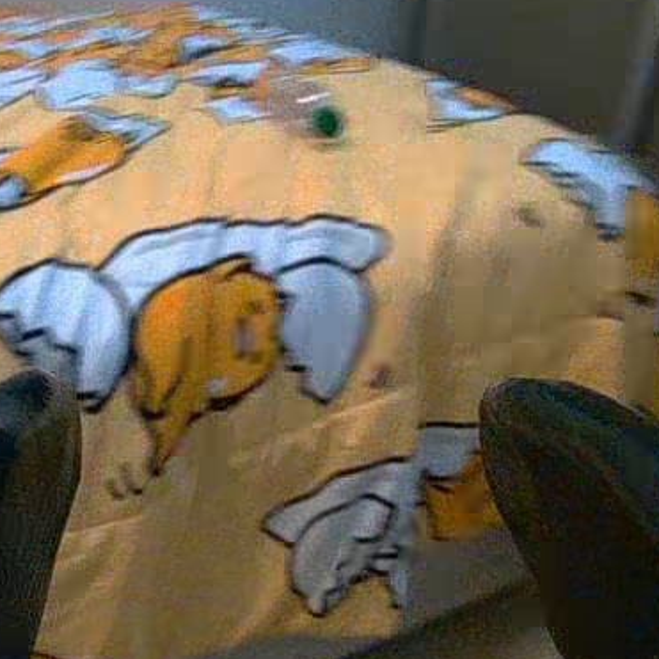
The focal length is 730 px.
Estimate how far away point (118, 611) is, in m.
0.575
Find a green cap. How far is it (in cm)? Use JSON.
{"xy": [327, 121], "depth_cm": 67.6}
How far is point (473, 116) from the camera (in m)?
0.759
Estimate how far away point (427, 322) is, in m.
0.608
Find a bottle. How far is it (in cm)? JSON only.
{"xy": [295, 102], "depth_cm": 72.1}
